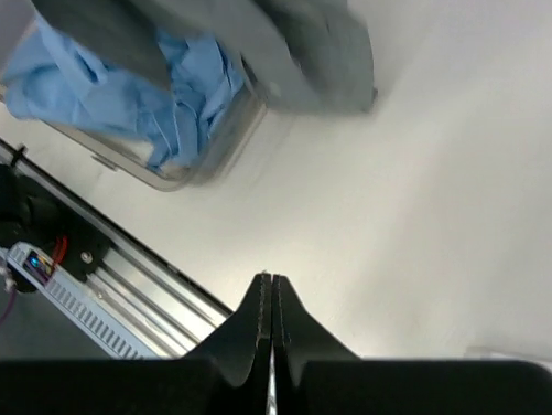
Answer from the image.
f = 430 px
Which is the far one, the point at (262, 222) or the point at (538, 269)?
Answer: point at (262, 222)
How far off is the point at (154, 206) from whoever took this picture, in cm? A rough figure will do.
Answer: 57
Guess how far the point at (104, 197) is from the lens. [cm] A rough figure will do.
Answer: 60
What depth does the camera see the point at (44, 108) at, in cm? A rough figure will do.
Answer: 52
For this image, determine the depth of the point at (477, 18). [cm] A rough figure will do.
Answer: 51
